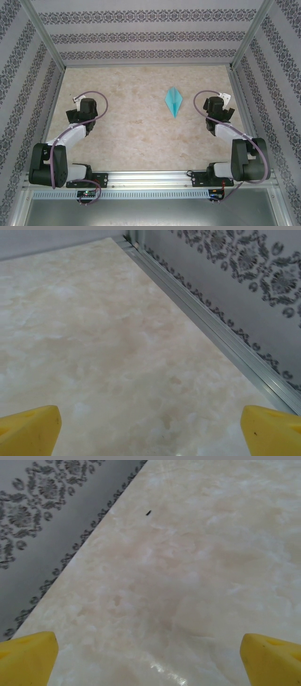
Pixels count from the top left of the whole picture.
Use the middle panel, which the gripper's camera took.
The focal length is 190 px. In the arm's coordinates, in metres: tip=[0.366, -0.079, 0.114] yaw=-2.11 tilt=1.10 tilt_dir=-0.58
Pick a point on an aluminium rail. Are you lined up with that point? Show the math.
Aluminium rail: pixel (221, 338)
Spot straight below the gripper: (140, 447)
Gap right in the picture ≈ 0.112 m
Gap up in the picture ≈ 0.140 m
Picture right, in the arm's axes = (cos(yaw), sin(yaw)) = (cos(-2.11), sin(-2.11)) = (-0.513, -0.858)
Picture up, in the arm's axes = (-sin(yaw), cos(yaw)) = (0.858, -0.513)
Move = gap right * picture right + gap up * picture up = 0.112 * (-0.513, -0.858) + 0.140 * (0.858, -0.513) = (0.063, -0.168) m
Target = tip + move = (0.366, -0.079) + (0.063, -0.168) = (0.429, -0.247) m
Distance to move = sqrt(0.063^2 + (-0.168)^2) = 0.179 m
Lined up (within 0.02 m)? 0.179 >= 0.02, so no
